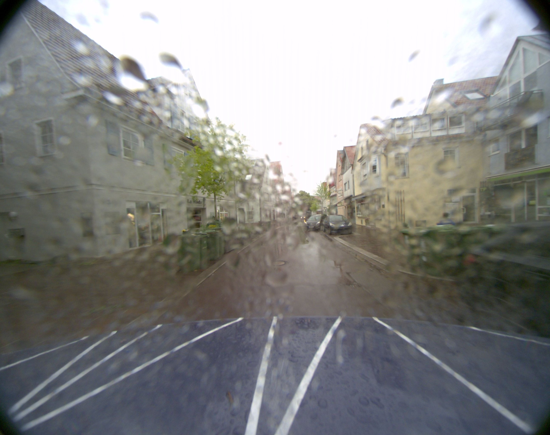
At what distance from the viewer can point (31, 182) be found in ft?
25.3

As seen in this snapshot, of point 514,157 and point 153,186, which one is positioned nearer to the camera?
point 153,186

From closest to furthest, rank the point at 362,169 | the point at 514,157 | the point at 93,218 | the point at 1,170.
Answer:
the point at 93,218
the point at 1,170
the point at 514,157
the point at 362,169

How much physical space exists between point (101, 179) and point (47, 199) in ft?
8.19

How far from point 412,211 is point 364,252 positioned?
9131 millimetres

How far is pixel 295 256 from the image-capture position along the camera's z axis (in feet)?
26.3

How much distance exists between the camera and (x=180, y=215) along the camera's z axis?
37.4ft

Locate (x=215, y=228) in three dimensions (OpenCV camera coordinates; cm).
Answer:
(-266, 39, 846)

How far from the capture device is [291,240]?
1295 cm

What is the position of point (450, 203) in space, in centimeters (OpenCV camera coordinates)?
(1256, -114, 1388)

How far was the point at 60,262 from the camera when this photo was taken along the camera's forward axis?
7.03 m

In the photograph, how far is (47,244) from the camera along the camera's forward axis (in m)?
7.79

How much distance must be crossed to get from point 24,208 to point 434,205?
901 inches

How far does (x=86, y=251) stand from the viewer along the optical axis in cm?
727

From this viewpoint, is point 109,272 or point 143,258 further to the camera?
point 143,258

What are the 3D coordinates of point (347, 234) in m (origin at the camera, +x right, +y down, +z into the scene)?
(5.18, 1.06, 14.06)

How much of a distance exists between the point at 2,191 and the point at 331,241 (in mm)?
15799

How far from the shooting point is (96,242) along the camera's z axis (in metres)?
7.22

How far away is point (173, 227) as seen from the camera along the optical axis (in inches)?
425

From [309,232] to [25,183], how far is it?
56.3 ft

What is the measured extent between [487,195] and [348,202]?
64.6ft

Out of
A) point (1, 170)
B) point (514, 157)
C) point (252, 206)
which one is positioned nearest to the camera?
point (1, 170)

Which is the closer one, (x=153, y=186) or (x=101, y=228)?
(x=101, y=228)
